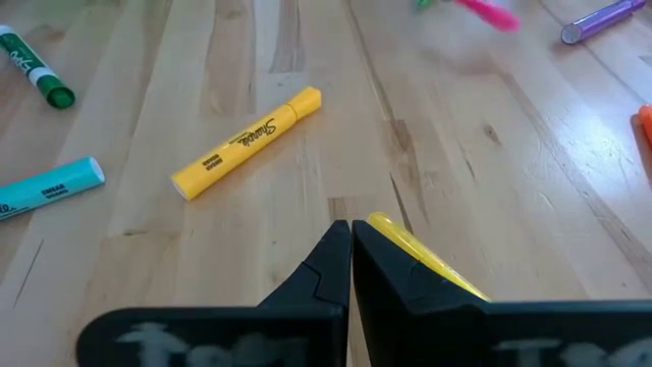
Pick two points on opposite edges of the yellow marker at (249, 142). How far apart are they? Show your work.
True size: about 11.9 cm
Edges: (177, 189), (320, 97)
Apparent size = sqrt((320 - 177)^2 + (189 - 97)^2) = 170 px
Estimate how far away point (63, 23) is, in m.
0.319
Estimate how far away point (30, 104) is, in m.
0.253
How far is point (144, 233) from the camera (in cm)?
19.3
